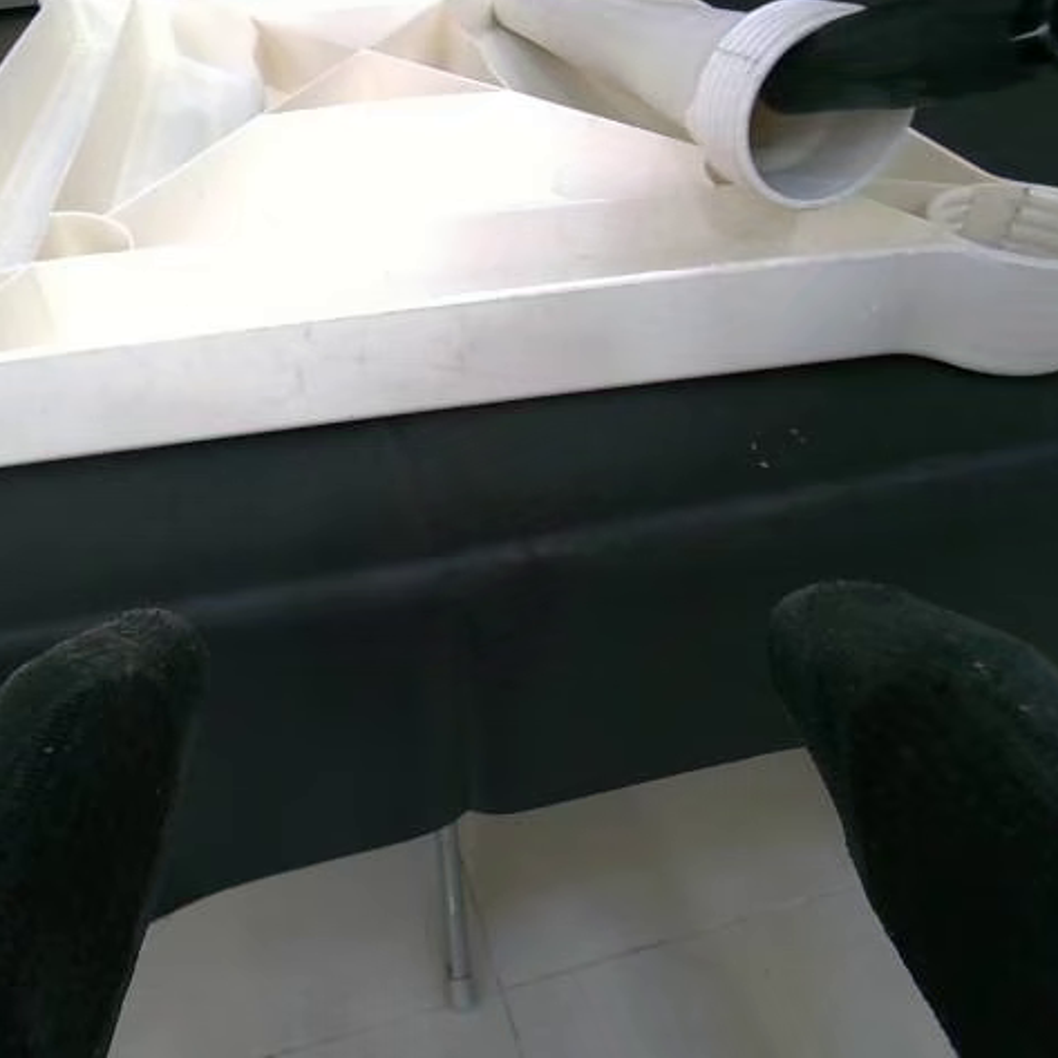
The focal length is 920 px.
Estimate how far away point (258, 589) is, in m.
0.211
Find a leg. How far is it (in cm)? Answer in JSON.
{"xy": [452, 873], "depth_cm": 86.4}
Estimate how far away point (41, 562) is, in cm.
21.7
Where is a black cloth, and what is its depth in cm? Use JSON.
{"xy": [497, 609], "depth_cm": 22.3}
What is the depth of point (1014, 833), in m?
0.065
